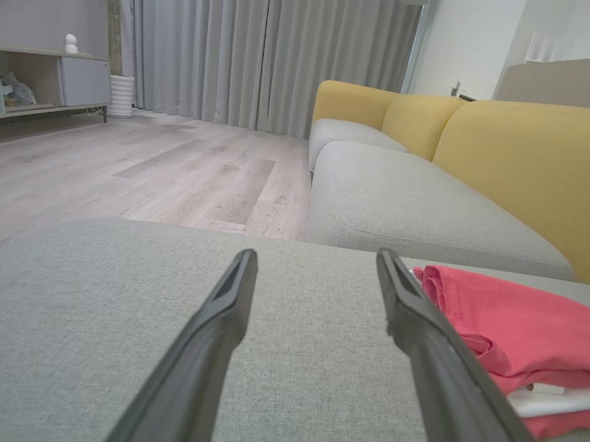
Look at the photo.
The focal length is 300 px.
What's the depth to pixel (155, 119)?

3.06 m

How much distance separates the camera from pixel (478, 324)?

0.22 m

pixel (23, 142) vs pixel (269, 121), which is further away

Pixel (269, 121)

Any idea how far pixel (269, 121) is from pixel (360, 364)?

3.55 m

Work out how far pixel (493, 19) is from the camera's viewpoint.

1.70 m

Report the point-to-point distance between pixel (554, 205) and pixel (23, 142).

2.51 m

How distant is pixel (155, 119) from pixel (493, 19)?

2.89 m

